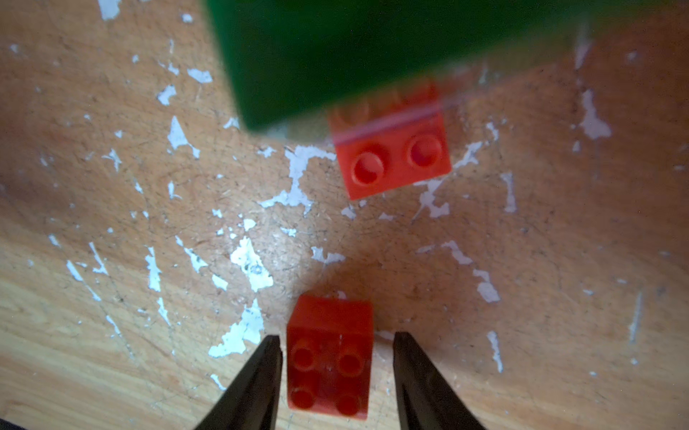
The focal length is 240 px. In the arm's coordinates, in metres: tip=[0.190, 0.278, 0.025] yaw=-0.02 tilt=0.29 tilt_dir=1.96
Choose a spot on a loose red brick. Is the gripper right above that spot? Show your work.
Loose red brick: pixel (330, 357)
Spot straight below the gripper: (338, 347)
Offset right in the image ≈ -0.002 m
Offset up in the image ≈ 0.003 m
Image right, in the arm's axes = (cos(yaw), sin(yaw)) = (cos(-0.02), sin(-0.02)) = (1.000, -0.020)
Image up, in the arm's axes = (-sin(yaw), cos(yaw)) = (0.020, 1.000)
Move = offset right × image right + offset up × image up = -0.002 × (1.000, -0.020) + 0.003 × (0.020, 1.000) = (-0.002, 0.003) m
New position = tip + move = (0.190, 0.278) + (-0.002, 0.003) = (0.188, 0.281) m
Length of the move = √((-0.002)² + 0.003²) = 0.004 m
Lined up (within 0.02 m)? 0.004 < 0.02, so yes
